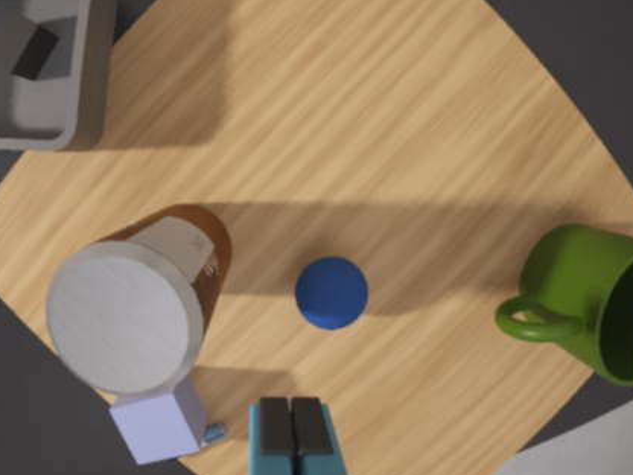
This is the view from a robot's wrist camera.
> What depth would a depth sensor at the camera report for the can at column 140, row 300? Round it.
14 cm
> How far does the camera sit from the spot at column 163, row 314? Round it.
14 cm
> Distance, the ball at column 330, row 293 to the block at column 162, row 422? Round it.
12 cm
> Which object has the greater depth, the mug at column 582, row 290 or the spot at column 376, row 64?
the spot at column 376, row 64
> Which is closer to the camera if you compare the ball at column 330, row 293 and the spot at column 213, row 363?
the ball at column 330, row 293
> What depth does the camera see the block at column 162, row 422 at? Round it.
24 cm
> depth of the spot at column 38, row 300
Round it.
26 cm
